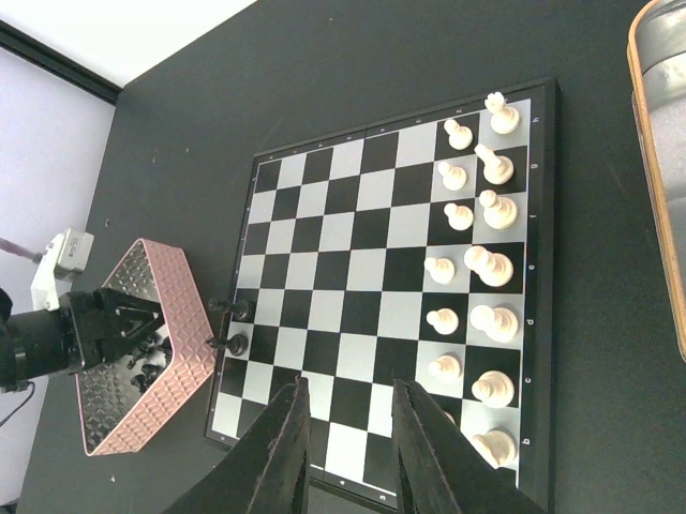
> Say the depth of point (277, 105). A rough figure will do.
46 centimetres.
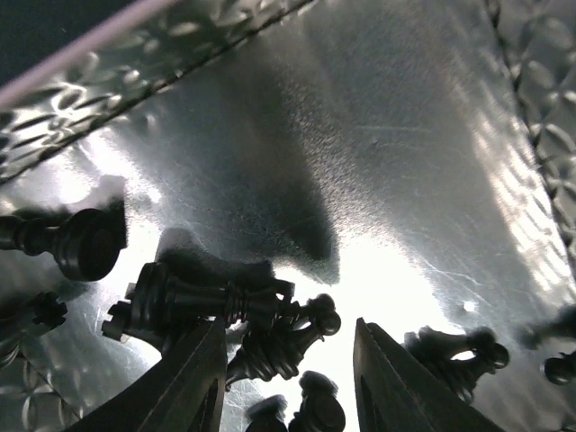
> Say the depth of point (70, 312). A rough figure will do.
11 centimetres.
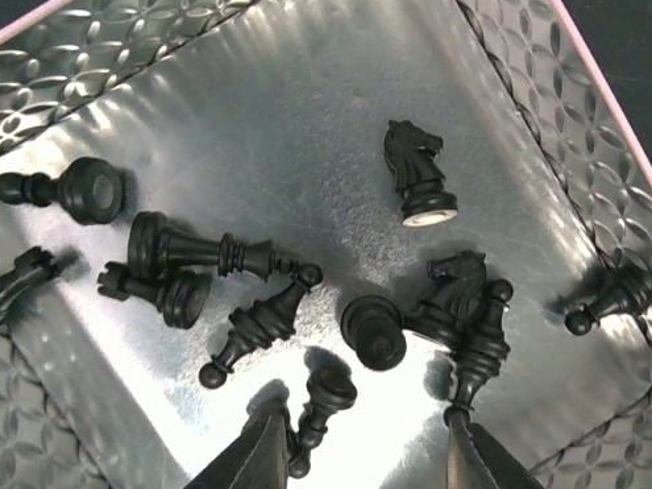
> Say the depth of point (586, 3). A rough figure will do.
16 centimetres.
